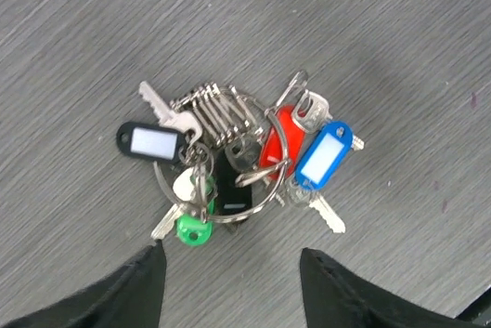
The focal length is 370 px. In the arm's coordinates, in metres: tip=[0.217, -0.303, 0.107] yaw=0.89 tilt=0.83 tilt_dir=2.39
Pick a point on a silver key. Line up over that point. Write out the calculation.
Silver key: pixel (183, 121)
Where the gripper would land: (226, 233)
Error right in the picture ≈ -0.026 m
Error up in the picture ≈ 0.069 m
Picture right, in the arm's axes = (cos(yaw), sin(yaw)) = (cos(0.89), sin(0.89)) = (0.629, 0.777)
Picture up, in the arm's axes = (-sin(yaw), cos(yaw)) = (-0.777, 0.629)
Move = error right * picture right + error up * picture up = -0.026 * (0.629, 0.777) + 0.069 * (-0.777, 0.629) = (-0.070, 0.023) m
Target = tip + move = (0.217, -0.303) + (-0.070, 0.023) = (0.147, -0.280) m
Distance to move = sqrt((-0.070)^2 + 0.023^2) = 0.074 m
Lined up to begin with (within 0.02 m)? 0.074 >= 0.02, so no
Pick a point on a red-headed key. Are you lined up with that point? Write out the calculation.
Red-headed key: pixel (270, 158)
Where the gripper would land: (226, 233)
Error right in the picture ≈ 0.028 m
Error up in the picture ≈ 0.048 m
Picture right, in the arm's axes = (cos(yaw), sin(yaw)) = (cos(0.89), sin(0.89)) = (0.629, 0.777)
Picture up, in the arm's axes = (-sin(yaw), cos(yaw)) = (-0.777, 0.629)
Move = error right * picture right + error up * picture up = 0.028 * (0.629, 0.777) + 0.048 * (-0.777, 0.629) = (-0.020, 0.052) m
Target = tip + move = (0.217, -0.303) + (-0.020, 0.052) = (0.197, -0.251) m
Distance to move = sqrt((-0.020)^2 + 0.052^2) = 0.056 m
Lined up (within 0.02 m)? 0.056 >= 0.02, so no
